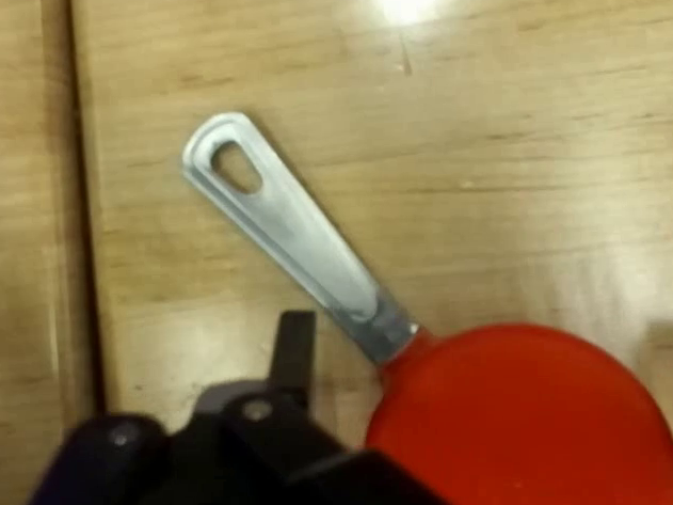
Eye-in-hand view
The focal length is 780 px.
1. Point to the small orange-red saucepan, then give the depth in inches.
<526, 425>, 6 inches
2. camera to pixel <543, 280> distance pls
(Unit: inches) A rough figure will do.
7 inches
